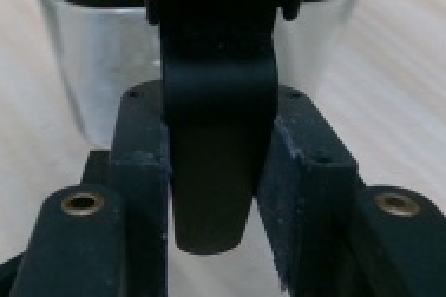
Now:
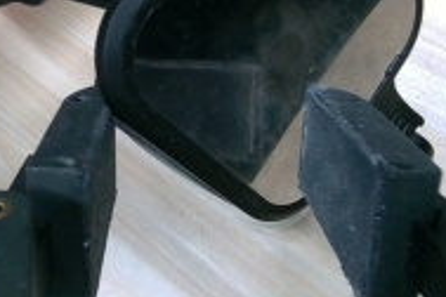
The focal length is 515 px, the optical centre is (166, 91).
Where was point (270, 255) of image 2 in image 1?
hidden
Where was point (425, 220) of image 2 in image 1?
on the gripper
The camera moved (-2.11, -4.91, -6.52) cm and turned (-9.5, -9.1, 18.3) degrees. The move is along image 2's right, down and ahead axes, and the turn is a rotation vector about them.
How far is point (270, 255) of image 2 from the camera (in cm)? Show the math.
In image 1: hidden, so can't triangulate
Estimated depth: about 21.2 cm
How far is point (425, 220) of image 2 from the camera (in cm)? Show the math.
In image 1: it moves with the camera, so can't triangulate
Estimated depth: about 7.0 cm
